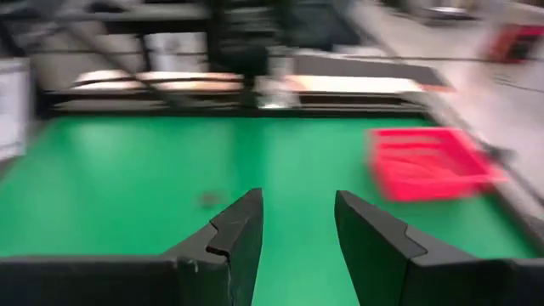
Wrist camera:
Q: Tell me the distance between the camera and the red bin at (429, 161).
[A] 45.4 centimetres
[B] 77.0 centimetres
[C] 130.7 centimetres
[D] 26.8 centimetres
A: A
Q: What is the depth value of the spot at (390, 50)?
[A] 144.2 centimetres
[B] 291.0 centimetres
[C] 71.5 centimetres
A: B
Q: From this vantage point, how far off is the spot at (210, 167)?
[A] 43.0 centimetres
[B] 15.6 centimetres
[C] 25.9 centimetres
A: A
Q: What's the camera depth reading for the spot at (242, 167)?
[A] 84.8 centimetres
[B] 43.5 centimetres
A: B
Q: What is the distance between the red bin at (429, 161) and the spot at (210, 167), measured point to point?
[A] 35.9 centimetres
[B] 75.9 centimetres
A: A
Q: Give me the depth of the spot at (243, 233).
[A] 7.1 centimetres
[B] 11.5 centimetres
A: A
Q: Compare the depth of the spot at (525, 177) and the spot at (439, 48); which is closer to the camera?
[A] the spot at (439, 48)
[B] the spot at (525, 177)
A: B
